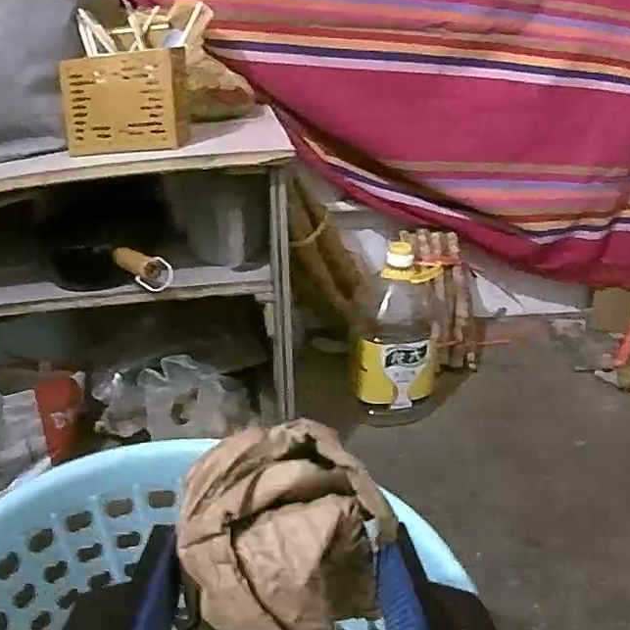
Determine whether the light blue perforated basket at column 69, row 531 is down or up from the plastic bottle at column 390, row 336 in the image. down
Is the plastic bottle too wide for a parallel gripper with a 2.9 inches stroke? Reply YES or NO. YES
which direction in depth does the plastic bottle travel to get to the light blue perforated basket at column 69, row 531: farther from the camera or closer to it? closer
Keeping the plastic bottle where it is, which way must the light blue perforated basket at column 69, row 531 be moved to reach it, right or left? right
